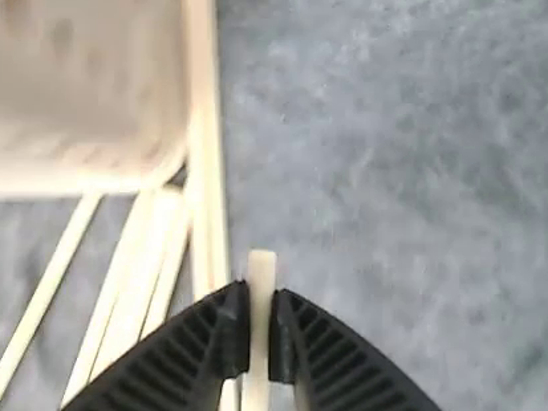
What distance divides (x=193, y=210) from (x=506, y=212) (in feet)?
0.335

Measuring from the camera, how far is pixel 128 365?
0.337ft

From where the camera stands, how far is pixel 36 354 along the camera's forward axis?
0.211m

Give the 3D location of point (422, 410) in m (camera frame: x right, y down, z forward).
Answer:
(0.023, 0.032, 0.093)

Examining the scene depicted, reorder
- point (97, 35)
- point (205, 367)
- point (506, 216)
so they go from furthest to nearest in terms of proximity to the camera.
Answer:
point (506, 216) > point (97, 35) > point (205, 367)

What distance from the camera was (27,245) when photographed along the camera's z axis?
210mm

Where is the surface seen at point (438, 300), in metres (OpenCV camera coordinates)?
(0.054, 0.031, 0.195)

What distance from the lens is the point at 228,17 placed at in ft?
0.661

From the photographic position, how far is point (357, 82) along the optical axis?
0.197 m

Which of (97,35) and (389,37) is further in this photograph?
(389,37)

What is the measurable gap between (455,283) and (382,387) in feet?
0.340

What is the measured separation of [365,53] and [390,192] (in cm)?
4.7

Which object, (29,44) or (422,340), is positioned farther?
(422,340)

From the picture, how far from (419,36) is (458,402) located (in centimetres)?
12.1

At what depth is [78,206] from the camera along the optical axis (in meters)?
0.207

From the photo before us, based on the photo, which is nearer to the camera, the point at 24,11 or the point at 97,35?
the point at 24,11

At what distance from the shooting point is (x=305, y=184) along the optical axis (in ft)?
0.653

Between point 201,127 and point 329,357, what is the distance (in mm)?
109

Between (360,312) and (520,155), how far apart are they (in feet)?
0.240

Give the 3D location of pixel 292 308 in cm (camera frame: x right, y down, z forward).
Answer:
(0.4, 2.2, 12.7)

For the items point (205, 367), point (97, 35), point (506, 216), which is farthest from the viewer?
point (506, 216)

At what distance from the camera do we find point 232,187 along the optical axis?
0.202 metres

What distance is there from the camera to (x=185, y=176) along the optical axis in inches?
7.99
